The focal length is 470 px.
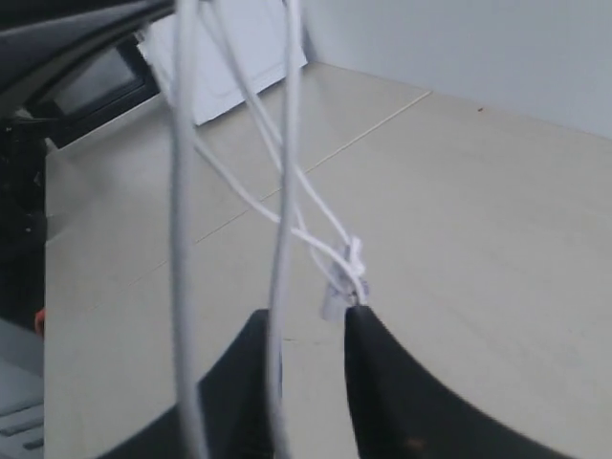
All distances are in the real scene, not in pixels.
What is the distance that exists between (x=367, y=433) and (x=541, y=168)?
1.719ft

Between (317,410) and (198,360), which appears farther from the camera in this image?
(198,360)

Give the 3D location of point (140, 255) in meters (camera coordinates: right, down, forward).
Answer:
(-0.255, 0.069, 0.732)

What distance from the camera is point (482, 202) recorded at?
0.540 meters

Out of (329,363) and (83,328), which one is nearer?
(329,363)

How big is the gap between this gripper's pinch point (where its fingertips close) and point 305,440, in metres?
0.320

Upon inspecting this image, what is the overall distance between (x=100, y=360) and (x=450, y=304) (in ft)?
1.364

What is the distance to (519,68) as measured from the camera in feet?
1.950

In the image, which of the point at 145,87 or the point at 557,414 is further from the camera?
the point at 145,87

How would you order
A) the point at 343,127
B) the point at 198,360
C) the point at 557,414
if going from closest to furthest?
1. the point at 557,414
2. the point at 198,360
3. the point at 343,127

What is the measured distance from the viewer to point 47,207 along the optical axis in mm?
1045

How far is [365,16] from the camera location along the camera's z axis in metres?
0.827

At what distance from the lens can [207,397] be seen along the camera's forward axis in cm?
7.8

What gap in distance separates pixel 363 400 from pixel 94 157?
1.224m

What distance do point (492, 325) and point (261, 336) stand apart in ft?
1.209

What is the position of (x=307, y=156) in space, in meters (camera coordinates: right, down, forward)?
(0.005, -0.091, 0.778)

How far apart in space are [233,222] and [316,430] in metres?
0.365

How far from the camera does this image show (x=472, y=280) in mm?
462

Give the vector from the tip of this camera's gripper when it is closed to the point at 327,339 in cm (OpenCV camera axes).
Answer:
(2.1, 9.4, 34.8)

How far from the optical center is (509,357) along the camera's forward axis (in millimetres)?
390

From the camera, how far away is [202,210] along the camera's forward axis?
0.767 meters

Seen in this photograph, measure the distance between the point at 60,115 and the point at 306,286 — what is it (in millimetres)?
1170

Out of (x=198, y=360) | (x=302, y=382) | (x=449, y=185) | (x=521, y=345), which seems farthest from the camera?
(x=449, y=185)

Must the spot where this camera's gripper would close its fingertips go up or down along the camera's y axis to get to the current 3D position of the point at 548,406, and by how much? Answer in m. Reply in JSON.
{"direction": "down", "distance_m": 0.110}

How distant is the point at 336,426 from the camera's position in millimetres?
397

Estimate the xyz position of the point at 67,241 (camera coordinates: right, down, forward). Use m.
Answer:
(-0.434, 0.056, 0.869)

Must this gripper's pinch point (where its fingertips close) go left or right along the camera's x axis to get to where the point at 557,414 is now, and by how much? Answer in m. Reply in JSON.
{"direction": "right", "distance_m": 0.181}
